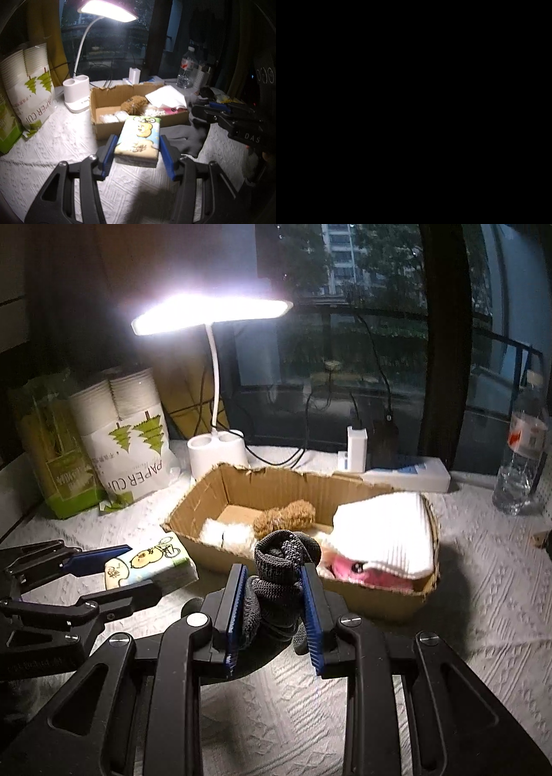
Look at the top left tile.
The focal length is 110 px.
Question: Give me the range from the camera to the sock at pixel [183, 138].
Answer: 5.2 in

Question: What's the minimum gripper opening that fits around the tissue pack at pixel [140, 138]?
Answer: 1.7 in

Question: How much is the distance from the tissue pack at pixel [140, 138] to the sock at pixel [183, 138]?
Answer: 2.5 in

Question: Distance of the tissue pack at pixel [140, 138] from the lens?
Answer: 4.3 in

